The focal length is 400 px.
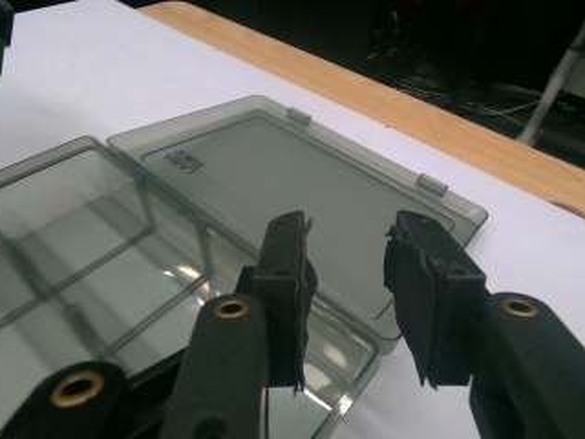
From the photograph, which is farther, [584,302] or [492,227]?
[492,227]

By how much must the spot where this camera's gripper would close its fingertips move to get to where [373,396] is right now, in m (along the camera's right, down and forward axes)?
(0.021, 0.072, 0.063)

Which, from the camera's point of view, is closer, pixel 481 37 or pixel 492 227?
pixel 492 227

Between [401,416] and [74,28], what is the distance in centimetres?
47.0

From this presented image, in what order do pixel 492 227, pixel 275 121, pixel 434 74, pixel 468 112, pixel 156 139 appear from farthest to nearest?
pixel 434 74, pixel 468 112, pixel 275 121, pixel 156 139, pixel 492 227

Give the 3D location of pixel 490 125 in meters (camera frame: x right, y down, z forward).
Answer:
(0.813, -0.386, 1.577)

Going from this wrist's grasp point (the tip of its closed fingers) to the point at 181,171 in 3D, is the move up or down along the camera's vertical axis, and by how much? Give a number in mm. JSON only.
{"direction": "up", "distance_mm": 38}

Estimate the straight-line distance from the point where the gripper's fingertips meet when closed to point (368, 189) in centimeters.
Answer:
16.2

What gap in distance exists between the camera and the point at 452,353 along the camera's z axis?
0.074 m

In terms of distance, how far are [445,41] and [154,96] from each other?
1.528 m

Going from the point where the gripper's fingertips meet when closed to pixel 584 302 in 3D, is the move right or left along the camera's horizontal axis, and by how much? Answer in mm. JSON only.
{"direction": "right", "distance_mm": 149}

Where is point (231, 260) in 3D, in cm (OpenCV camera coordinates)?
(-2.9, 2.0, 19.2)

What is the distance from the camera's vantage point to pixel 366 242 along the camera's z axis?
235 millimetres

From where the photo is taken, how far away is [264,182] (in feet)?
0.877

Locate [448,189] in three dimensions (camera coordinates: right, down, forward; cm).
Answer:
(11.0, -2.1, 27.4)

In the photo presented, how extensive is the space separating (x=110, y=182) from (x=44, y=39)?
0.823 ft

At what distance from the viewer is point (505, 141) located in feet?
1.166

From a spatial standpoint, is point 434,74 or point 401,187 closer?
point 401,187

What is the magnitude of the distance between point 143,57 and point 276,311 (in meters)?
0.387

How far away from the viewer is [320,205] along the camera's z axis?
255 mm

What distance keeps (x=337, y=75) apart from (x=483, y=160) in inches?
7.18

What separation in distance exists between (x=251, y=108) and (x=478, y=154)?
200 millimetres

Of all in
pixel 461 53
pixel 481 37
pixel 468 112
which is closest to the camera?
pixel 481 37

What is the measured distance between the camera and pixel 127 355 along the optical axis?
182mm

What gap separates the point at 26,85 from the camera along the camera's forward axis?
34.2cm

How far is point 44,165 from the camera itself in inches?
8.48

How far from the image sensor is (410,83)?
1777mm
